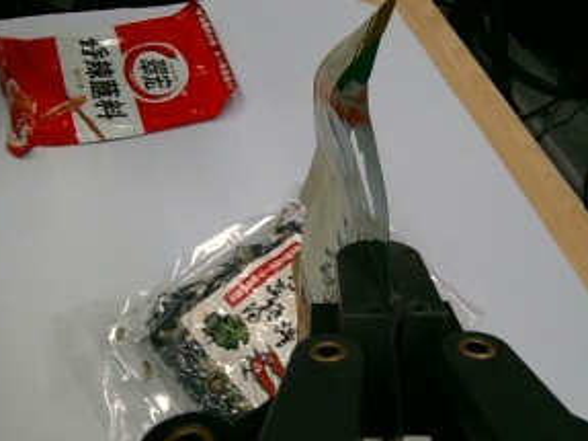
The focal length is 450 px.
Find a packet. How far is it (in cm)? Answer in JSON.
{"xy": [130, 81], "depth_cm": 45.1}
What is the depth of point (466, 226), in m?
0.421
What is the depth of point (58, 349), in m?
0.325
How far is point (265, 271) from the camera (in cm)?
35.3
